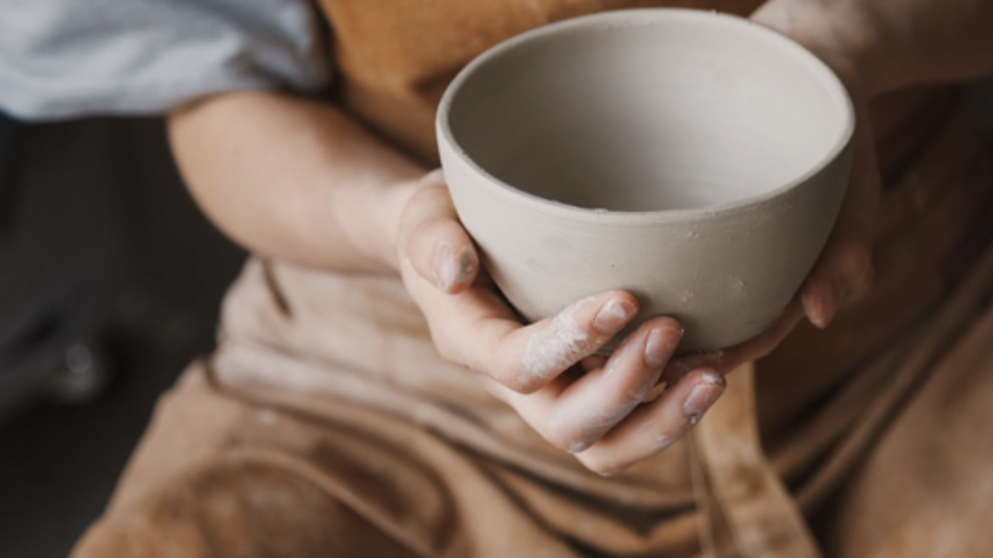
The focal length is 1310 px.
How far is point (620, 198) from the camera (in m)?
0.561
